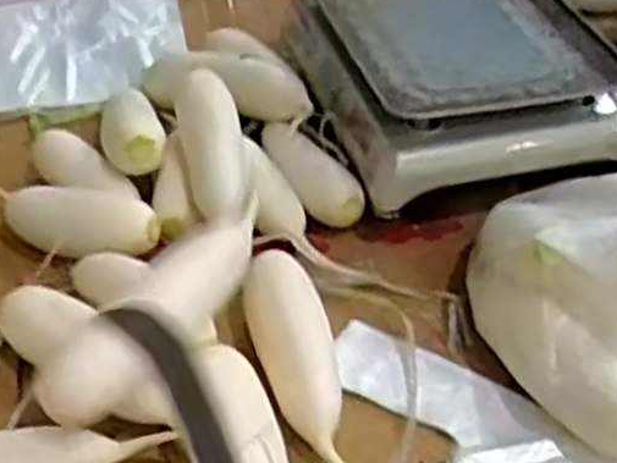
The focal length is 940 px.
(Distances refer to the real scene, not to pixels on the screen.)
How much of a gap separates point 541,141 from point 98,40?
0.52 meters

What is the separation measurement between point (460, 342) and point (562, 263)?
0.11 metres

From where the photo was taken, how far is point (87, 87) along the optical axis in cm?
103.5

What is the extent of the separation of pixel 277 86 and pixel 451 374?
35.5 cm

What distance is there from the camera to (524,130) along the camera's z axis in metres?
0.85

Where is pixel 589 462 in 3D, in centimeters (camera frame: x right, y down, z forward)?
(19.4, 15.9, 63.5)

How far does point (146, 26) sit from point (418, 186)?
43.9cm

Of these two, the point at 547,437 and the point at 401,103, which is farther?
the point at 401,103

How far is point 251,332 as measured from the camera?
71.1 cm

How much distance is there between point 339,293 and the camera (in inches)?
30.59

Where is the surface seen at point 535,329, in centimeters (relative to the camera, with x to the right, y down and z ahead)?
(16.0, 6.9, 65.5)

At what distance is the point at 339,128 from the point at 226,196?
0.527ft

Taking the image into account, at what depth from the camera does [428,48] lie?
922 mm

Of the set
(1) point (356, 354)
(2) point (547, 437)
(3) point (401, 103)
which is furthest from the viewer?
(3) point (401, 103)

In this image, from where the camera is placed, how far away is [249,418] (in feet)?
2.09

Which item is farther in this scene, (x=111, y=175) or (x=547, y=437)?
(x=111, y=175)

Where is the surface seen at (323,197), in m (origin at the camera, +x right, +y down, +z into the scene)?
(0.014, -0.030, 0.850)

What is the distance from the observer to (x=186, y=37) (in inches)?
44.05

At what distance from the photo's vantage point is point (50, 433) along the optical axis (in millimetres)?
612

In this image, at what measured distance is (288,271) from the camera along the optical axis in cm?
73.4

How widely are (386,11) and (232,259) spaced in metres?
0.39

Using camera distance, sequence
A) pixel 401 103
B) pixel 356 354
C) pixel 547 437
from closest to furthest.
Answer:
pixel 547 437
pixel 356 354
pixel 401 103
